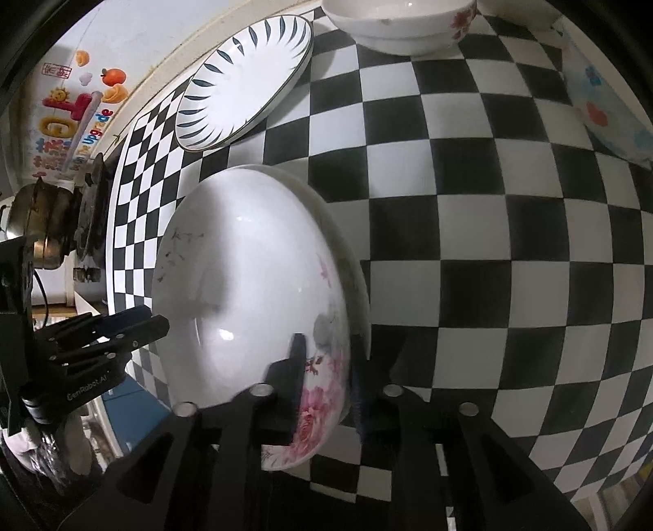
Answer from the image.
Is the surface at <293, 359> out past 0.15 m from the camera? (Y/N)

N

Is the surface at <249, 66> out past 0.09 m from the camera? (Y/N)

Y

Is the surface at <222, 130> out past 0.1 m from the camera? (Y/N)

Y

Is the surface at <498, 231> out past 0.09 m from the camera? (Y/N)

Y

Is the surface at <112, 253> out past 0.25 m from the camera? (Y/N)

Y

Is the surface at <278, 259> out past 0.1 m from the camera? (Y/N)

Y

